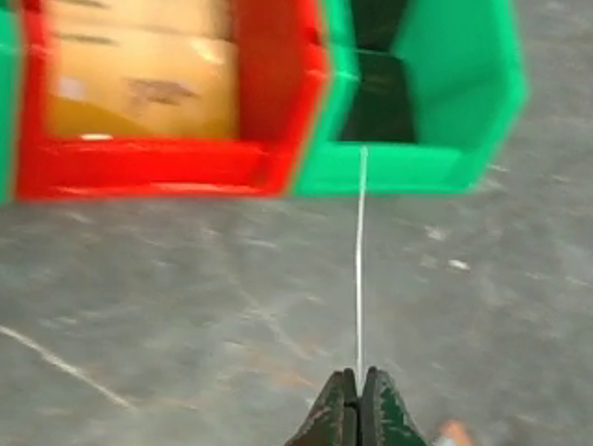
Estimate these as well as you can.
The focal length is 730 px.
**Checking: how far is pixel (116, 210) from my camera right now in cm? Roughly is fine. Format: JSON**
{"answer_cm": 34}

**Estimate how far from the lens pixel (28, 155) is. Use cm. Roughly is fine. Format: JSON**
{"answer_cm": 28}

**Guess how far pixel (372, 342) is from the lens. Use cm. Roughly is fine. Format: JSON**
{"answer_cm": 39}

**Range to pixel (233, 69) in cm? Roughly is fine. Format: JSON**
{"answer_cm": 36}

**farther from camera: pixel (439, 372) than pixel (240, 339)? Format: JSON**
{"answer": true}

